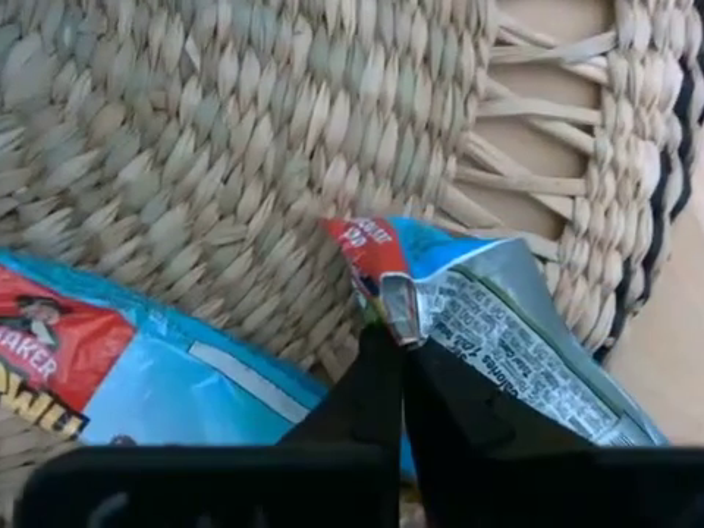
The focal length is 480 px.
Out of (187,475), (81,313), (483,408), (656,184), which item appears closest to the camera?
(187,475)

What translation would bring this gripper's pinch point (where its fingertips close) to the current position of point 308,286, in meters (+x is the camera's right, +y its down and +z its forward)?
(-0.022, -0.013, 0.008)

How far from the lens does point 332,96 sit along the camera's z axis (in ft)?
0.367

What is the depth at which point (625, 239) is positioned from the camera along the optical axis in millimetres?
127

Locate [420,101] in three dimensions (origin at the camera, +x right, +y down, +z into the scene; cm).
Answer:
(1.6, -3.9, 11.5)

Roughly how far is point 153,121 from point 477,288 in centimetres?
8.3

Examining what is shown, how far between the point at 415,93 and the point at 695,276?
9.8cm

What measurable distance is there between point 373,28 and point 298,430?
0.092m

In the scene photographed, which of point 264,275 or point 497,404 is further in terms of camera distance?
point 264,275

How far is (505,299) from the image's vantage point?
0.111 m

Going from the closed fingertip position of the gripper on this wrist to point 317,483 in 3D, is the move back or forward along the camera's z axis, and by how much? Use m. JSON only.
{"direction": "back", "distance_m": 0.074}

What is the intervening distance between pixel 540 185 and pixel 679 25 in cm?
5.6

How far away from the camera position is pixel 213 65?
0.107 meters

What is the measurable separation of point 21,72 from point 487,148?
0.350 feet

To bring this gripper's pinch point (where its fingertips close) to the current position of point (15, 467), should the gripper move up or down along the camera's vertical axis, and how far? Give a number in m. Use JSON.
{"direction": "down", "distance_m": 0.030}

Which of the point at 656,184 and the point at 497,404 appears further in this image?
the point at 656,184

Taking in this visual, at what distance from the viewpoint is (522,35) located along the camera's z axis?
0.381ft

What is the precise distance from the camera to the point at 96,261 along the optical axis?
0.356 ft

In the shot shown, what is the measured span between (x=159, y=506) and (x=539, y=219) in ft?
0.370

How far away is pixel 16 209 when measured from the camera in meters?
0.104

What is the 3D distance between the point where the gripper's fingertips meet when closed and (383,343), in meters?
0.015

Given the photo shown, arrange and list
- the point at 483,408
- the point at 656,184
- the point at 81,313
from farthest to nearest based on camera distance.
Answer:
the point at 656,184
the point at 81,313
the point at 483,408

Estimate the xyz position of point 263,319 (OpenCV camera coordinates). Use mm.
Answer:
(-22, 13, 116)

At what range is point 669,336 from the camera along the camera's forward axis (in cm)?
13.7

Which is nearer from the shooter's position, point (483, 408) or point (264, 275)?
point (483, 408)

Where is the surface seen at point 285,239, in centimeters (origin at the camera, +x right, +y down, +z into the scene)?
(-1.6, -0.6, 11.4)

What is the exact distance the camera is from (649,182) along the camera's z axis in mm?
126
